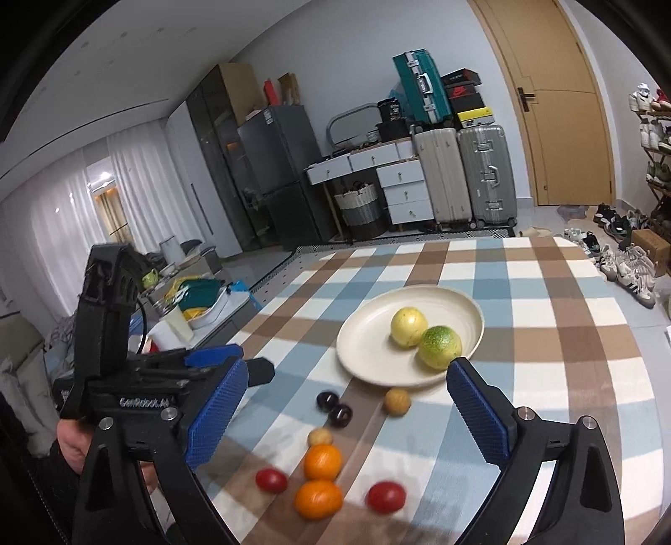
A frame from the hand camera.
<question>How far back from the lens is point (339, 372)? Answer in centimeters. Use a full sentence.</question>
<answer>In this image, the depth of point (339, 372) is roughly 33.0 cm.</answer>
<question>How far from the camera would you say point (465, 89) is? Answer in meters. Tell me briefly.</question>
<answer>Point (465, 89) lies at roughly 1.265 m from the camera.</answer>
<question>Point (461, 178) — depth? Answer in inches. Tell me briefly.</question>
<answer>From the lens, point (461, 178) is about 60.9 in away.</answer>
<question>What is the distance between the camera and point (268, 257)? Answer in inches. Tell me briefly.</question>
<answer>The range from the camera to point (268, 257) is 108.0 in.</answer>
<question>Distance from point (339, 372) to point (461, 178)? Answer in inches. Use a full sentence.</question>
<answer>The real-world distance between point (461, 178) and point (339, 372) is approximately 67.3 in.</answer>
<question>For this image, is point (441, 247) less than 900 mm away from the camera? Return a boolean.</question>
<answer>True</answer>
